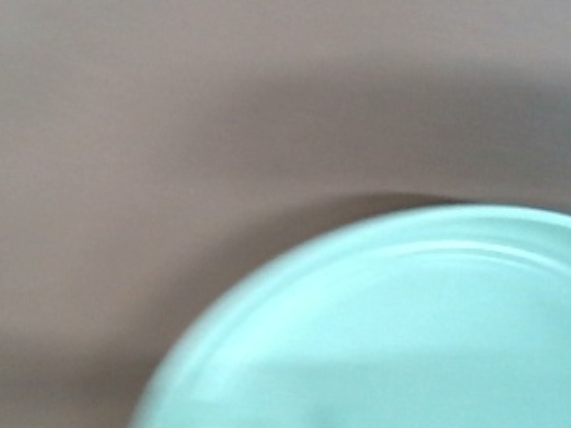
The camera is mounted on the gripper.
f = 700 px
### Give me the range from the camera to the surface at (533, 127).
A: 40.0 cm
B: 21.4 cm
B

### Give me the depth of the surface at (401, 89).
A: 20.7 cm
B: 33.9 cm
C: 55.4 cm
A

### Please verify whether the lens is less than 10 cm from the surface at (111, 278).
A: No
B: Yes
A

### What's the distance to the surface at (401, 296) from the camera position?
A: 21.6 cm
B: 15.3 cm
A

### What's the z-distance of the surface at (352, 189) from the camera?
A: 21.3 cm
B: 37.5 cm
A

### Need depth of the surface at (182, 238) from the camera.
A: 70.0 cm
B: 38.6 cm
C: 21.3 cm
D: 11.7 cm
C

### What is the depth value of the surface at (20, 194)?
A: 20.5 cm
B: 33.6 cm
A

